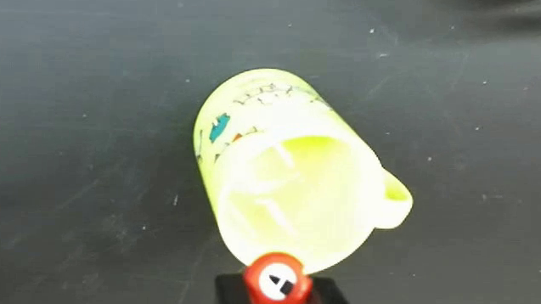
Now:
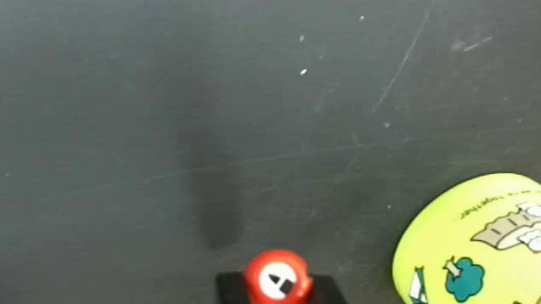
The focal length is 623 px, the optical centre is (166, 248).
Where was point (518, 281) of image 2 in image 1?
[244, 121]
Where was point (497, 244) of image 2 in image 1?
[244, 102]
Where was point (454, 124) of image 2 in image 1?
[237, 17]
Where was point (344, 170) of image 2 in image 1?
[148, 38]
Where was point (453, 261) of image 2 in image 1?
[218, 118]
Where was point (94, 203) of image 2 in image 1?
out of view
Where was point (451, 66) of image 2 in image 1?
out of view
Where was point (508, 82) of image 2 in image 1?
out of view
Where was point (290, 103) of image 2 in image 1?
out of view
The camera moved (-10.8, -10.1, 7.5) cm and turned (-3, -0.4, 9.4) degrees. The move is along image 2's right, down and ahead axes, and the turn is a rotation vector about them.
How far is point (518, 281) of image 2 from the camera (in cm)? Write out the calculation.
In image 1: (244, 121)
Lens distortion: small
Corrected for the turn = (244, 121) rotated by (3, 0.4, -9.4) degrees = (225, 75)
Disparity in x = 225 - 518 = -293 px
Pixels from centre = 225 - 166 = 59 px
Depth = (focal length · move right - pixels from centre · move ahead) / disparity = (623 · (-10.8) - 59 · 7.5) / (-293) = (-6728.4 - 442.5) / (-293) = -7170.9 / (-293) = 24.5 cm
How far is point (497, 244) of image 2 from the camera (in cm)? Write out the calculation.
In image 1: (244, 102)
Lens distortion: small
Corrected for the turn = (244, 102) rotated by (3, 0.4, -9.4) degrees = (222, 56)
Disparity in x = 222 - 497 = -275 px
Pixels from centre = 222 - 166 = 56 px
Depth = (focal length · move right - pixels from centre · move ahead) / disparity = (623 · (-10.8) - 56 · 7.5) / (-275) = (-6728.4 - 420) / (-275) = -7148.4 / (-275) = 26.0 cm
